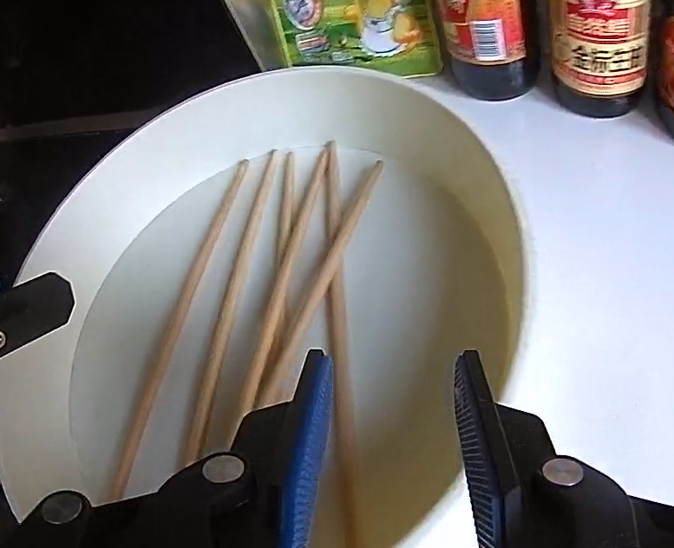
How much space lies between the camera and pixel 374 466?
0.22m

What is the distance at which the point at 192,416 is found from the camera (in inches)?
10.38

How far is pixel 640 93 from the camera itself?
0.29 meters

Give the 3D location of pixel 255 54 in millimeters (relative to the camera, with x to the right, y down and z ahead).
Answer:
(-63, -162, 371)

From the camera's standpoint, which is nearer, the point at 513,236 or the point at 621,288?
the point at 513,236

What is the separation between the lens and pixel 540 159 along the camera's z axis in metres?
0.30

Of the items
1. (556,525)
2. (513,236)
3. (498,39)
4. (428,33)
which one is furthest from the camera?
(428,33)

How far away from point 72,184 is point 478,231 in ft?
1.31

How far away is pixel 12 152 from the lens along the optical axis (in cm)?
56.7

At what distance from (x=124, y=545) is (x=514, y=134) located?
31.9 centimetres

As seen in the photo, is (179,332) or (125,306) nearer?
(179,332)

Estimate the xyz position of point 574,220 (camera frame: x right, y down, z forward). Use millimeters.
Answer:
(132, -29, 275)

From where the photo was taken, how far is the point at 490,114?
0.34m

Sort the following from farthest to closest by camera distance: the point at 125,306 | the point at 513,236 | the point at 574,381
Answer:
the point at 125,306
the point at 574,381
the point at 513,236

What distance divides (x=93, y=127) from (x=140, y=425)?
0.37 metres

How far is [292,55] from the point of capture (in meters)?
0.40

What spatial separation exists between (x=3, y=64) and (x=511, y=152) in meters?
0.53

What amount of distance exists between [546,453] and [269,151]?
0.29 metres

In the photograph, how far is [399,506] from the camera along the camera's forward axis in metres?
0.21

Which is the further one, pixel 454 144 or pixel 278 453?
pixel 454 144

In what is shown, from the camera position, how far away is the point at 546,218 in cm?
28.2

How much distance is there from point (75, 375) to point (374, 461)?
0.20 meters

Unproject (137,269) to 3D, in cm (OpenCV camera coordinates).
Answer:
(-13.1, -0.2, 33.2)
